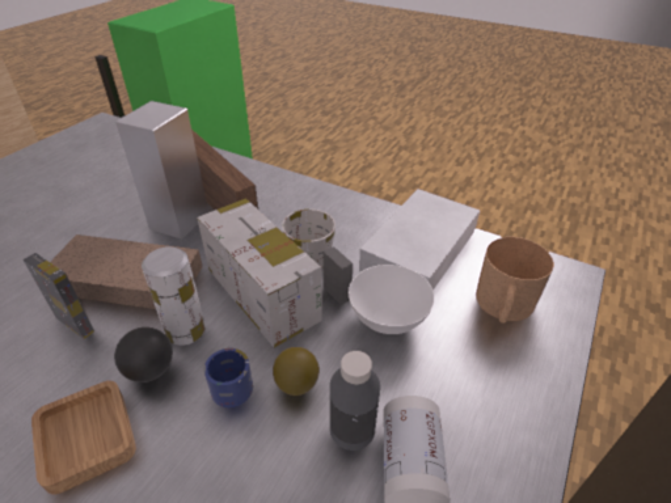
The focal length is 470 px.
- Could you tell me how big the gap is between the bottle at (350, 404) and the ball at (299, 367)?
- 3 centimeters
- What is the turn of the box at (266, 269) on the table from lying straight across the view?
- 52 deg
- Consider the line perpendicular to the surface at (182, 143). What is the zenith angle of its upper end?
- 90 deg
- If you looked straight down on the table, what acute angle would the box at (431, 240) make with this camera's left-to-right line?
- 56 deg
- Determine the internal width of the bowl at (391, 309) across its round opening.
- 11 centimeters
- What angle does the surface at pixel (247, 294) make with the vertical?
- 0 deg
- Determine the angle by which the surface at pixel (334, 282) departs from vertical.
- 0 deg
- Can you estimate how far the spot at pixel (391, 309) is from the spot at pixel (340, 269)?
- 10 centimeters
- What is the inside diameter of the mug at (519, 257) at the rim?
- 9 centimeters
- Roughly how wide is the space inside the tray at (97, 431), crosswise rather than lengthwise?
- 8 centimeters
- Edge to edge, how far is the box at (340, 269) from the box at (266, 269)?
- 4 centimeters
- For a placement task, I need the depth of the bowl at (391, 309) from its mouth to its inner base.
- 5 centimeters
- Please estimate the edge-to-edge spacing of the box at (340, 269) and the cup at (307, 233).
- 2 centimeters
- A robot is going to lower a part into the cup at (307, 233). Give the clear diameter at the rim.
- 8 centimeters
